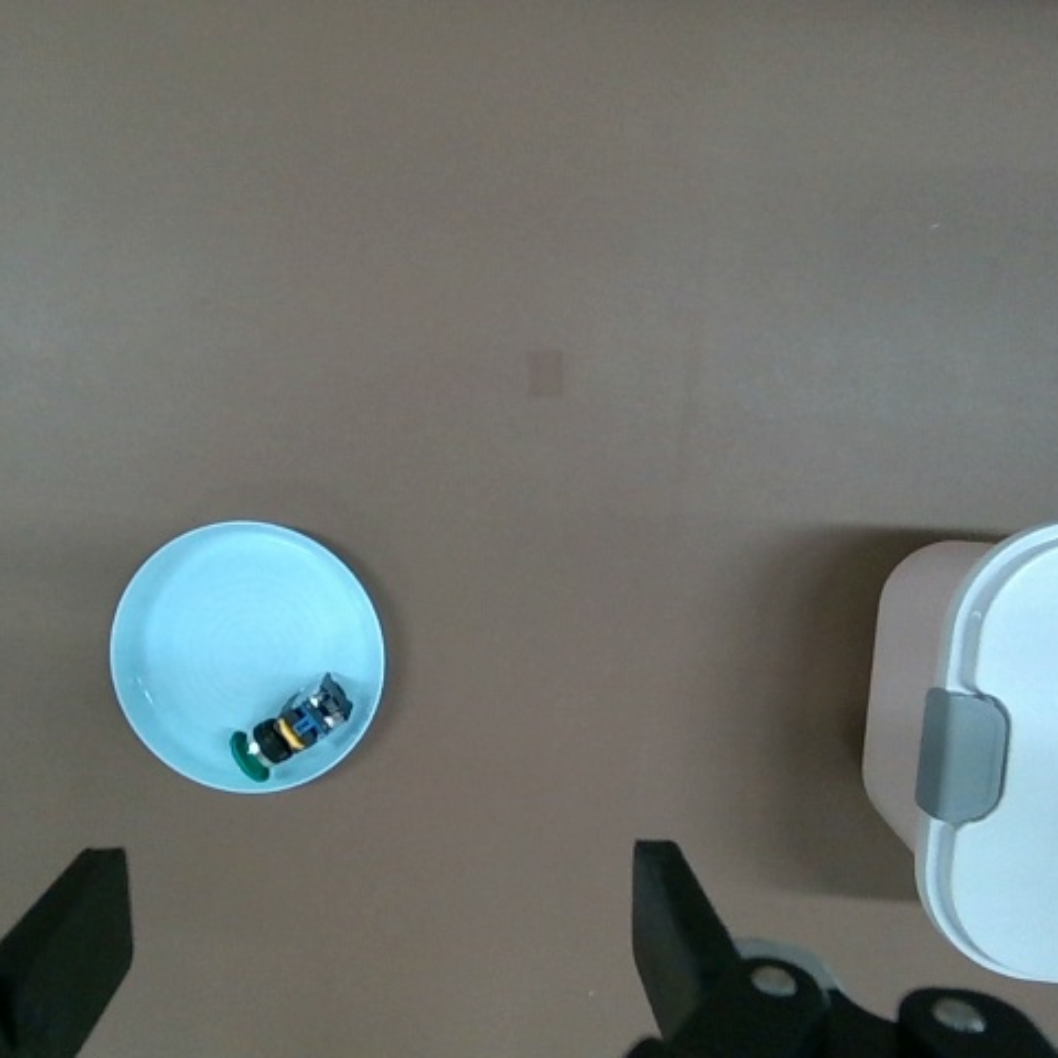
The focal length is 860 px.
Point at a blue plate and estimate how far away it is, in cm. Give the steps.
Pixel: (241, 611)
Edges: (111, 657), (382, 657)
Size in the image = 382 − 111 = 271 px
Real size ≈ 18.3 cm
Distance = focal length × real size ÷ size in the image = 860 × 18.3 ÷ 271 = 58.1 cm
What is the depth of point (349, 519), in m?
0.572
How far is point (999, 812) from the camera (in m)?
0.423
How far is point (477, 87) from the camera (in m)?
0.538
